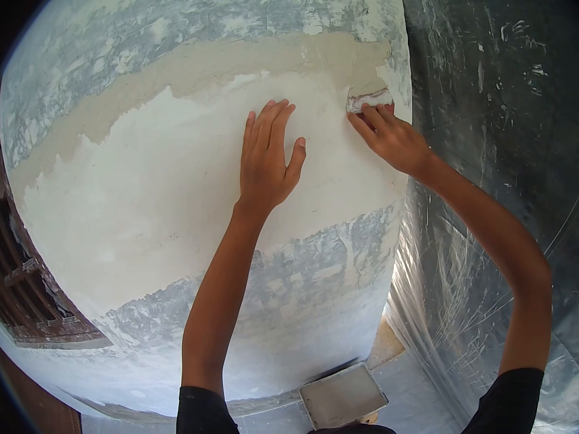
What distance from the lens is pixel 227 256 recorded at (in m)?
0.303

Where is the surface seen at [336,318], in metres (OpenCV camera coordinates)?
(0.141, 0.315, 0.626)

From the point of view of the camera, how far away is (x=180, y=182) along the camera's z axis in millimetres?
316

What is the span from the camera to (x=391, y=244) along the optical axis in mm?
533

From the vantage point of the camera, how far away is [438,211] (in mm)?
472

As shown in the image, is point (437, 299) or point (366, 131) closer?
point (366, 131)

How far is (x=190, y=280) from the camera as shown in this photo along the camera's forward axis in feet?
1.325

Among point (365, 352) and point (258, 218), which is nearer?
point (258, 218)

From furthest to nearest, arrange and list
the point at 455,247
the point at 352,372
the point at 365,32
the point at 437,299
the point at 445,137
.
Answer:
the point at 352,372, the point at 437,299, the point at 455,247, the point at 445,137, the point at 365,32

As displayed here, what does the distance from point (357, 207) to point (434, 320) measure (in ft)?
2.184

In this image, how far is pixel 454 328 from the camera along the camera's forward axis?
0.538 metres

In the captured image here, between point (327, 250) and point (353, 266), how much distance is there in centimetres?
10.4

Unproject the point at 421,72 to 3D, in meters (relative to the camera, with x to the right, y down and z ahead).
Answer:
(0.255, -0.296, 0.318)

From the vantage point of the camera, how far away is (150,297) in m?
0.392

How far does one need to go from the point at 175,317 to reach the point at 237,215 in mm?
329

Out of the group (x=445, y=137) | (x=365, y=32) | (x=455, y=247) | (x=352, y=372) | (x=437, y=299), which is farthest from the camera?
(x=352, y=372)

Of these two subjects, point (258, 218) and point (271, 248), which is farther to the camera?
point (271, 248)

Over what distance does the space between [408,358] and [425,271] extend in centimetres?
105.4

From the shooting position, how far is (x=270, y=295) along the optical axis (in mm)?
489

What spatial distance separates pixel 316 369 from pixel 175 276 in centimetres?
80.3

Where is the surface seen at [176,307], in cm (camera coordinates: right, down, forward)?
(-26.0, 20.0, 42.6)

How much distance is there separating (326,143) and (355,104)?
3.50 inches

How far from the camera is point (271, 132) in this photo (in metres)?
0.282
